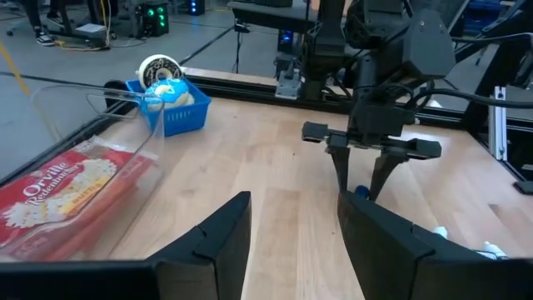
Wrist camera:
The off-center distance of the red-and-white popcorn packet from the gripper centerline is 220 mm left.
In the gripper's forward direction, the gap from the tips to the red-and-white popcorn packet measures 139 mm.
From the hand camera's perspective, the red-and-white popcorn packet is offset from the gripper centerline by 85 mm down.
